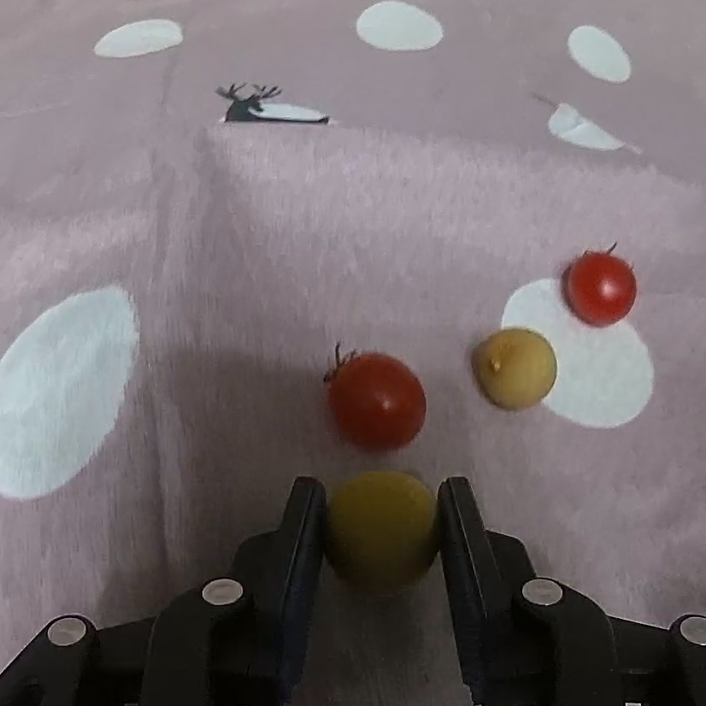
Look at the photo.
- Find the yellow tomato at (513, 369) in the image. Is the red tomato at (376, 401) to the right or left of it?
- Left
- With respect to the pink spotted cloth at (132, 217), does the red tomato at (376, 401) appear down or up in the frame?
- Down
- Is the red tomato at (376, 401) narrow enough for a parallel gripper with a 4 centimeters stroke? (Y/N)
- Y
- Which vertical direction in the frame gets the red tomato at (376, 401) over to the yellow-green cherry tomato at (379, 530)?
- Down
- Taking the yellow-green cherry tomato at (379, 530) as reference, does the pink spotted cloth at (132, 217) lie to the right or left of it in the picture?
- Left
